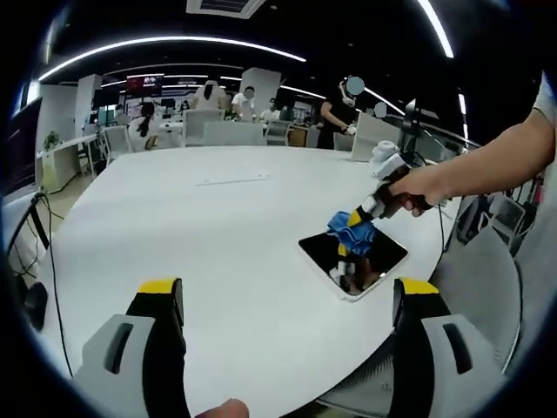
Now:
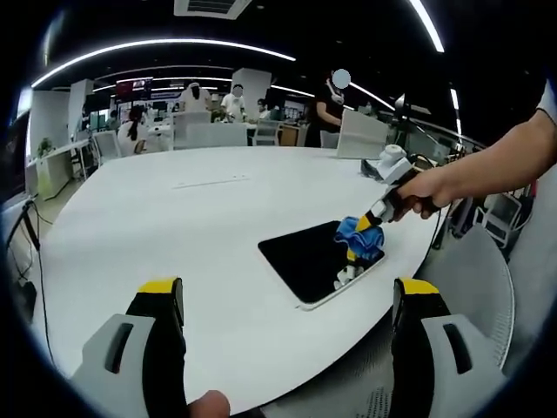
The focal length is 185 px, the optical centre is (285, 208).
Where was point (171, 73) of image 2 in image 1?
[181, 71]
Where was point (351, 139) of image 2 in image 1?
[365, 143]
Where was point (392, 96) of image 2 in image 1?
[401, 100]
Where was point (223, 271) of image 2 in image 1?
[266, 269]
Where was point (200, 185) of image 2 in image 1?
[224, 183]
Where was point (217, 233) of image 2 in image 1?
[252, 232]
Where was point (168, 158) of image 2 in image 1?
[181, 155]
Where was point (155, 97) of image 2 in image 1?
[164, 94]
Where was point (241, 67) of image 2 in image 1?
[251, 67]
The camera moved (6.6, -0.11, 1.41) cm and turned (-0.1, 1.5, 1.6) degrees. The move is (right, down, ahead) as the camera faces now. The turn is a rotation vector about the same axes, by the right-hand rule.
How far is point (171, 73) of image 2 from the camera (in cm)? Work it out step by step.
Match in image 1: (181, 71)
Lens distortion: too large to triangulate
Depth ~ 352.6 cm
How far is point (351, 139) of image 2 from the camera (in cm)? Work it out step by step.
Match in image 1: (365, 143)
Lens distortion: too large to triangulate
Depth ~ 126.6 cm
